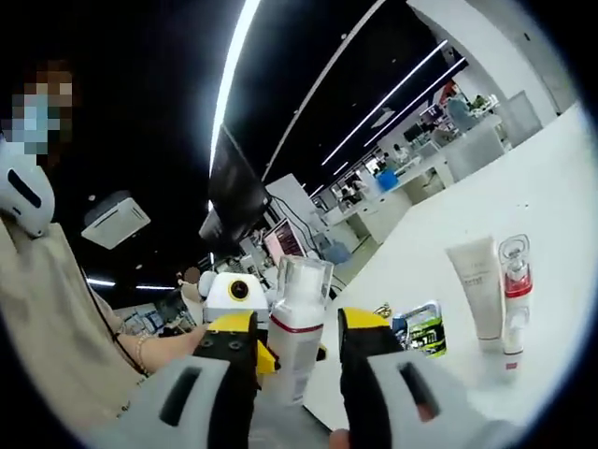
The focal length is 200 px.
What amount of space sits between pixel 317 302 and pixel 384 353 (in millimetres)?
50

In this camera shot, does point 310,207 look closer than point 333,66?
No

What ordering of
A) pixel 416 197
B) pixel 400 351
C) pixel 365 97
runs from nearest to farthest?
pixel 400 351 → pixel 416 197 → pixel 365 97

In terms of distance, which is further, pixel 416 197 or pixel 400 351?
pixel 416 197

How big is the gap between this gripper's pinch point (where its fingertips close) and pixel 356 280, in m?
0.69

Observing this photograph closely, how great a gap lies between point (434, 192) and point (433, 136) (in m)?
1.18

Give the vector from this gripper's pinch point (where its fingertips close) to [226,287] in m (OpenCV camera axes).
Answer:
(-0.094, 0.019, 0.084)

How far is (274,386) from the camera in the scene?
0.10 m

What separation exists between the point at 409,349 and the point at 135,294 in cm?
662.9

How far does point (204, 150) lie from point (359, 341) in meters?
2.91

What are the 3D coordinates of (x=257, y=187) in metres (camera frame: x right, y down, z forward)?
(-0.127, -0.116, 0.614)

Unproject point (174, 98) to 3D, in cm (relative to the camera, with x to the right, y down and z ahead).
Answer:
(-125.7, -128.0, 141.3)

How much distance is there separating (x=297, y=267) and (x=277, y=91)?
2836 millimetres

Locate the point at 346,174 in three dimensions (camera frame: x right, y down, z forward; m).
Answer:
(1.373, -1.392, 5.303)

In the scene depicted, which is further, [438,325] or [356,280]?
[356,280]

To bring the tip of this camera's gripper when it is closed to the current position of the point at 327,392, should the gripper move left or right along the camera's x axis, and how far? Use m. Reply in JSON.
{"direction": "right", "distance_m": 0.049}

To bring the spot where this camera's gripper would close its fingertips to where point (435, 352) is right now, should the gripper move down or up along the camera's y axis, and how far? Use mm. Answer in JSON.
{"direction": "down", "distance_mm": 154}

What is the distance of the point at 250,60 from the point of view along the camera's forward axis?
153.3 centimetres

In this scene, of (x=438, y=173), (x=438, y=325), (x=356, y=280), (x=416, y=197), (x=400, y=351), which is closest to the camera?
(x=400, y=351)

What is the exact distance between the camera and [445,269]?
15.08 inches

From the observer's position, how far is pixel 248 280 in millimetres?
228

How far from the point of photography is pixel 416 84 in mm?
3386

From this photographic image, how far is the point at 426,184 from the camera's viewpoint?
304.4cm

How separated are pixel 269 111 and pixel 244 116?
41.9 centimetres

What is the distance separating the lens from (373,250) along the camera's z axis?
123.98 inches

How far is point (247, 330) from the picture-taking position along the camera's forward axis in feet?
0.27

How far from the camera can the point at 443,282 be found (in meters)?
0.35
